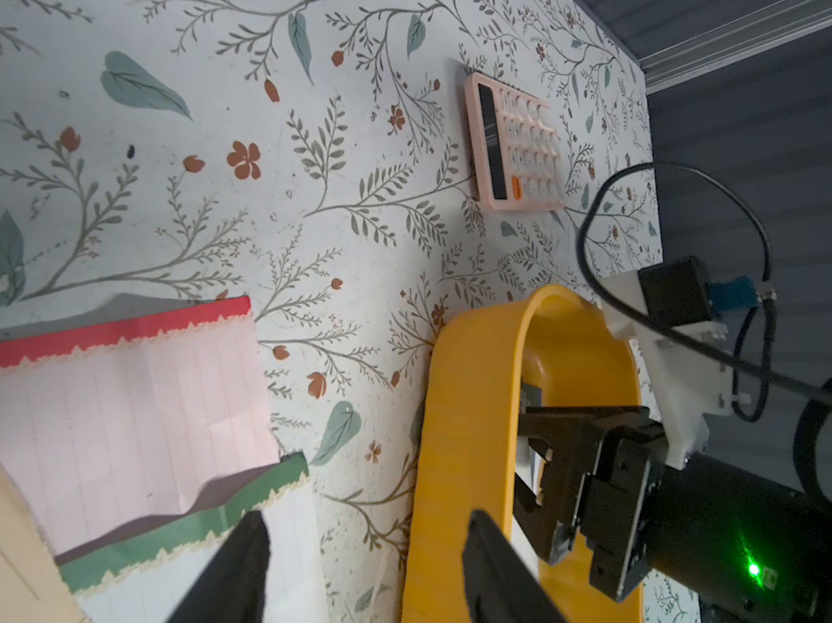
**Question:** Taking rightward in the camera view as positive, is the sideways position of the pink calculator minus that of the gripper positive or negative?
**Answer:** Positive

**Question:** If the gripper moved right, as seen from its wrist camera, would that carry it toward the pink calculator?
**Answer:** Yes

